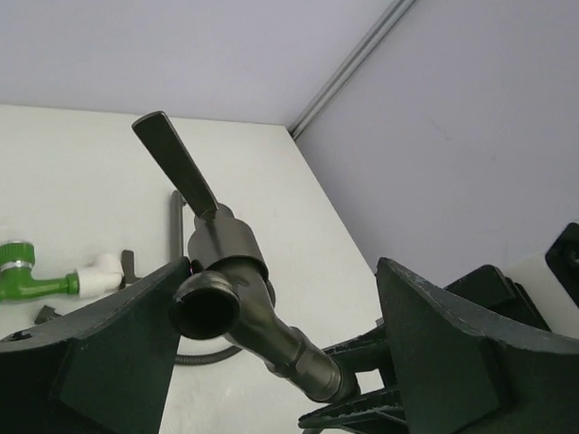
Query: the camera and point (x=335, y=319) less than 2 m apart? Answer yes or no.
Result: Yes.
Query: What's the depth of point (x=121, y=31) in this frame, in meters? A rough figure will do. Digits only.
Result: 0.54
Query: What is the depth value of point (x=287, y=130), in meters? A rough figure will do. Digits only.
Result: 0.97
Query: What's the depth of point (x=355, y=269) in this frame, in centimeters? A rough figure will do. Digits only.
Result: 81
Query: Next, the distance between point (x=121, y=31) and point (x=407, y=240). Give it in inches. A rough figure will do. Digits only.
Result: 27
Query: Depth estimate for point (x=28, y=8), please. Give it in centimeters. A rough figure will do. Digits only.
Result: 46
